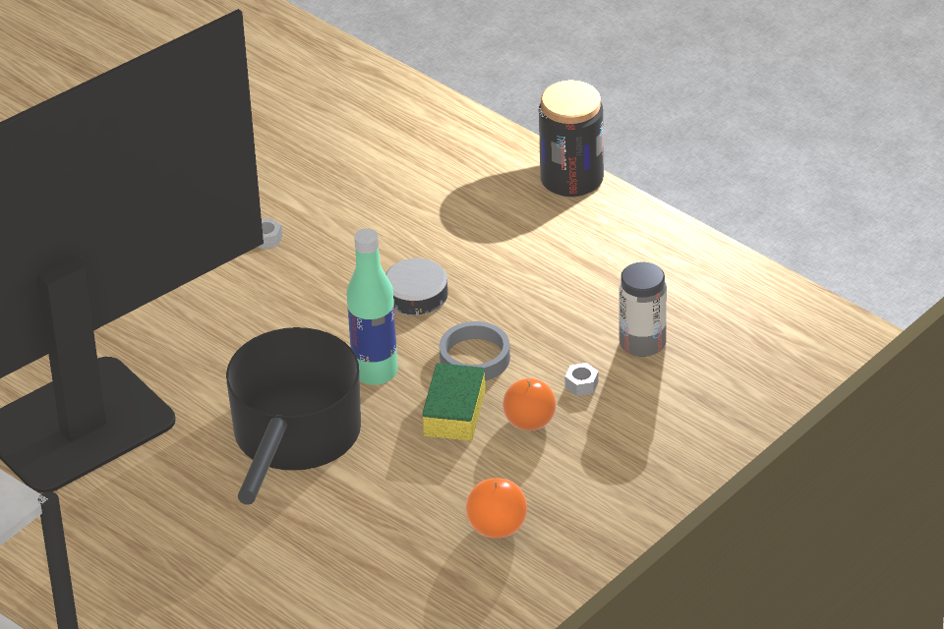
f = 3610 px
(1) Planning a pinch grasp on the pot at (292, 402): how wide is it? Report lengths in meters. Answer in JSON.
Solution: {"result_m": 0.16}
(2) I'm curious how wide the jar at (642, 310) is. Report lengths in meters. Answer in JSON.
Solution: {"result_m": 0.06}
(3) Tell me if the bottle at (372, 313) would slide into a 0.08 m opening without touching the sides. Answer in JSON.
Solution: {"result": true}
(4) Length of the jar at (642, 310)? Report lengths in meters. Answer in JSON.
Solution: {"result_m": 0.13}
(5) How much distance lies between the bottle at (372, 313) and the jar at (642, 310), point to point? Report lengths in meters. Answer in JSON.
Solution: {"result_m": 0.35}
